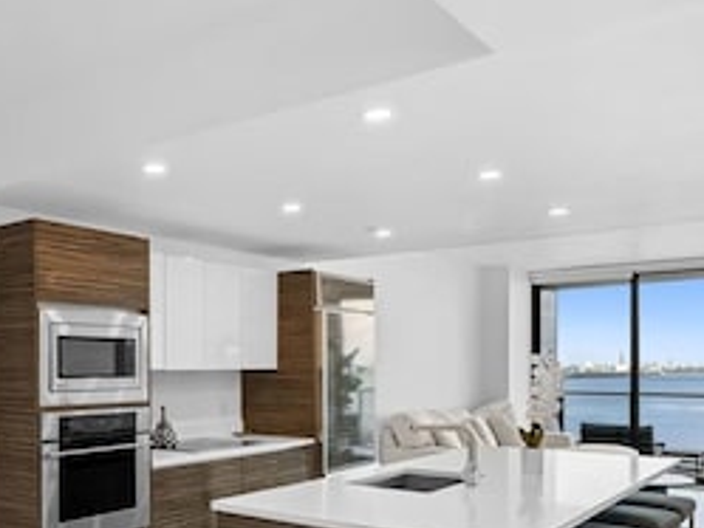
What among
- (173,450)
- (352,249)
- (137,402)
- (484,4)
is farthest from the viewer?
(352,249)

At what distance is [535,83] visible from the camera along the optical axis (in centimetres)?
282

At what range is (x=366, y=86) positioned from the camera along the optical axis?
2.70 m

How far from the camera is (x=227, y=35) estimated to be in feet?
9.67

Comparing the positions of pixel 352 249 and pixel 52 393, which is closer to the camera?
pixel 52 393

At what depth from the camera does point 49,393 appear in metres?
3.43

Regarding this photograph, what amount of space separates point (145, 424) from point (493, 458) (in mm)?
1929

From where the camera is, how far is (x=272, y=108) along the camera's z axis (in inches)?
113

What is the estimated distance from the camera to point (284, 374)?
5.78 meters

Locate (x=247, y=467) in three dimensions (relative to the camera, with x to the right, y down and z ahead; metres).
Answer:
(-0.64, 1.23, 4.71)

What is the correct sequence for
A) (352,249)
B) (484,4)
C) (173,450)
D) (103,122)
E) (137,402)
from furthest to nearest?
1. (352,249)
2. (173,450)
3. (137,402)
4. (103,122)
5. (484,4)

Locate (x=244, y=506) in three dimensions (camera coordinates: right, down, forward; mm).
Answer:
(-381, 858, 2731)

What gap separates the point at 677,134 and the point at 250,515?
7.06 ft

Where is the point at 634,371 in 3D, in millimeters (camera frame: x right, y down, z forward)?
(3104, 1311, 10127)

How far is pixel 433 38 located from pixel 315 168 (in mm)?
1215

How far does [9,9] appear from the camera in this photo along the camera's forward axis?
2659 millimetres

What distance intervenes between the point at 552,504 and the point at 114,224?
2999 mm

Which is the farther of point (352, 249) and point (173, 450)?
point (352, 249)

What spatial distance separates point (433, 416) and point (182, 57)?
17.8 ft

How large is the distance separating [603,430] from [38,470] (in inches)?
315

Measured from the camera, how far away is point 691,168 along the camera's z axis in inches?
158

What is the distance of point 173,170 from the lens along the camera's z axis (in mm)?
3638
